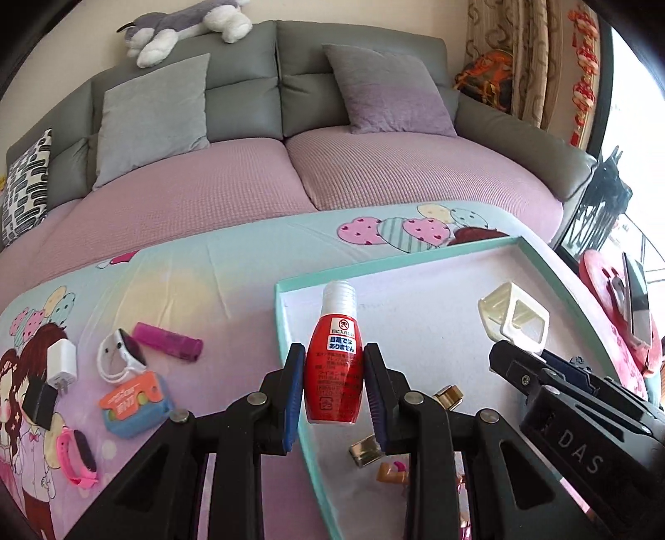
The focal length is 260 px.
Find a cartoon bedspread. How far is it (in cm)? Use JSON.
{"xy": [208, 285], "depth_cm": 23.6}
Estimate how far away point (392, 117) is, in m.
0.635
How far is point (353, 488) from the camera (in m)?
0.124
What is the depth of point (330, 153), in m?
0.527
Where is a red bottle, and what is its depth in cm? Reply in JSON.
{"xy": [333, 364], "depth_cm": 10.7}
